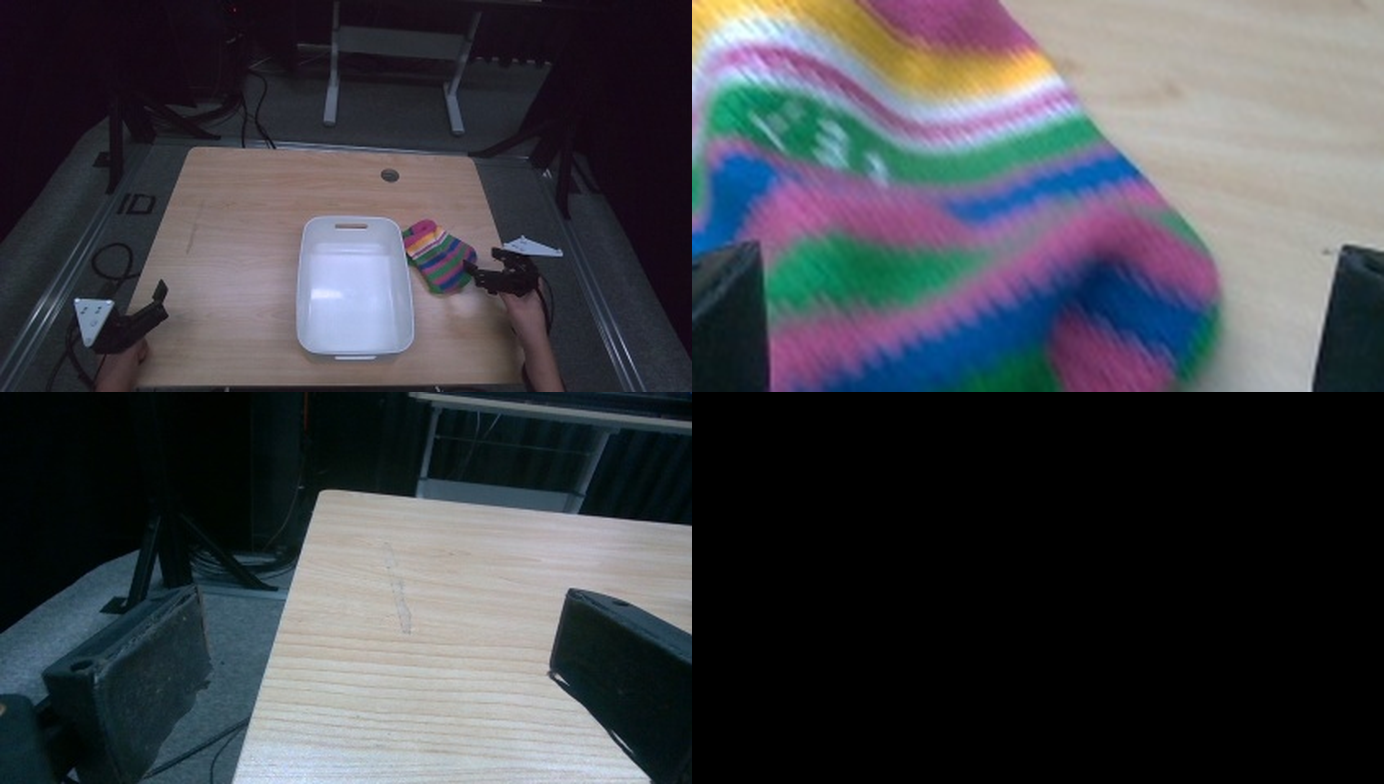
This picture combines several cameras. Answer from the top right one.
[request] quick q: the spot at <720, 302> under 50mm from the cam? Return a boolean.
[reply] false
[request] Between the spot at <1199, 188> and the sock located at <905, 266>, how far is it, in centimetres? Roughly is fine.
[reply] 10
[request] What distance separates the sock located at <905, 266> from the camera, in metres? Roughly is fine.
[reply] 0.14
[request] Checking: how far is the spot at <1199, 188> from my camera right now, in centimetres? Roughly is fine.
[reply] 20
